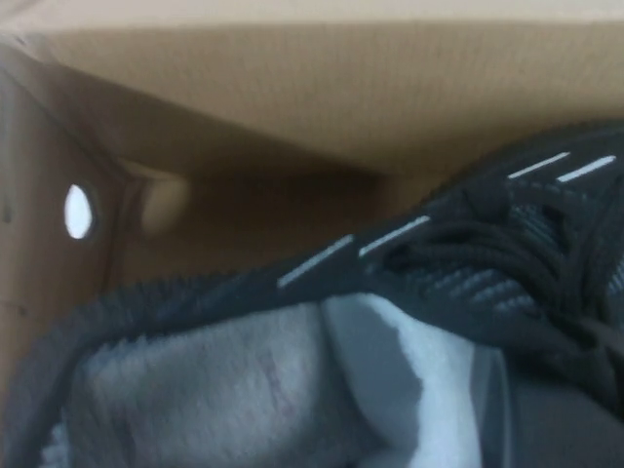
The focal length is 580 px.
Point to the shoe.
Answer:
(468, 262)

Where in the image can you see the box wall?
(292,97)

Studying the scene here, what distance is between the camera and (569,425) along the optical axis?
0.070 meters

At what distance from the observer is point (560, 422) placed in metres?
0.071
